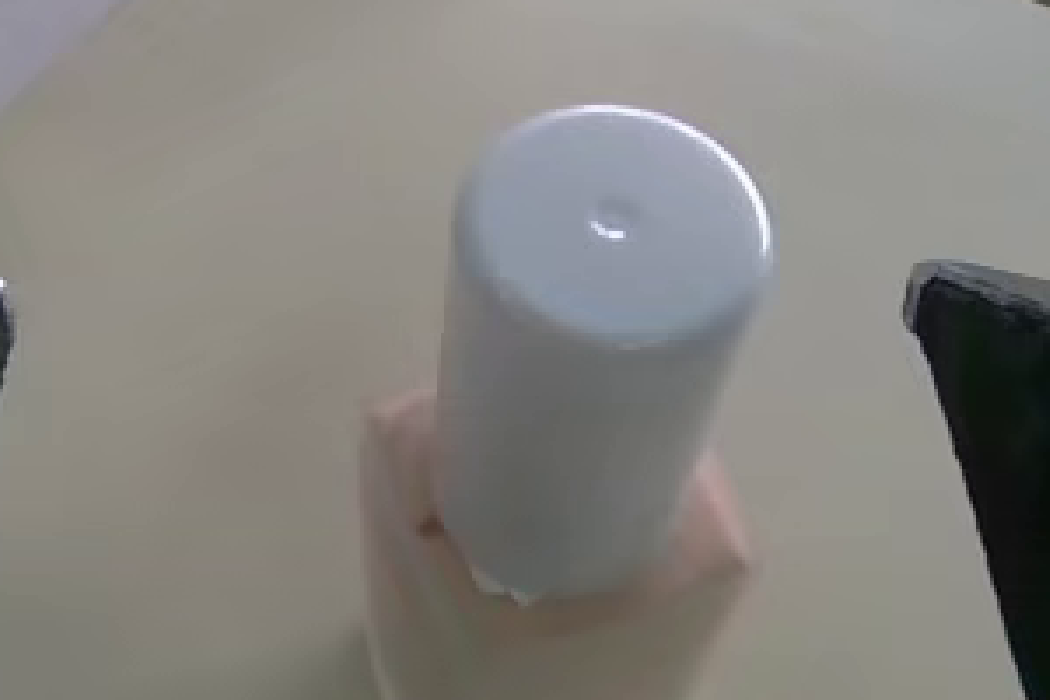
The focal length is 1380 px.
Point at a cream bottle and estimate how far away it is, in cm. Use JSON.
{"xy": [554, 533], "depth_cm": 12.1}
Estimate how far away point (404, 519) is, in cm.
13.7
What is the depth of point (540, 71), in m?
0.254
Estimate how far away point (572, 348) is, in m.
0.101
